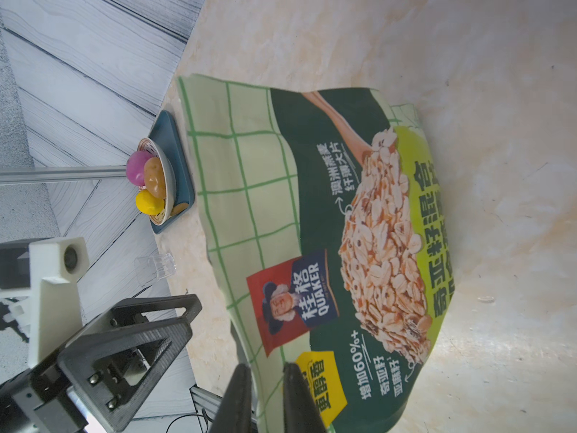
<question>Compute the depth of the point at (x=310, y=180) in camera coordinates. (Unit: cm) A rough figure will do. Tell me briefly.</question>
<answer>Roughly 13 cm from the viewpoint.</answer>
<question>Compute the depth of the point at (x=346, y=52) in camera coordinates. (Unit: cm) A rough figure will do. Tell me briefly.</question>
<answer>Roughly 26 cm from the viewpoint.</answer>
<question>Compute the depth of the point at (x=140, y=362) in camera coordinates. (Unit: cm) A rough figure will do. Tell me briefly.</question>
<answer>Roughly 18 cm from the viewpoint.</answer>
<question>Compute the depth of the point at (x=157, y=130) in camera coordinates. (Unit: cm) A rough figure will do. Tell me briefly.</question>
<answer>Roughly 57 cm from the viewpoint.</answer>
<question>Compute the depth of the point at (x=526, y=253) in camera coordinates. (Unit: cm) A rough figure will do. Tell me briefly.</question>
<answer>Roughly 19 cm from the viewpoint.</answer>
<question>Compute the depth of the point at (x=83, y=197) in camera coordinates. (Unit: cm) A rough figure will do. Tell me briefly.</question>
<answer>Roughly 68 cm from the viewpoint.</answer>
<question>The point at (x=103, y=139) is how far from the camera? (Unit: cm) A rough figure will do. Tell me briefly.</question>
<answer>Estimated at 60 cm.</answer>
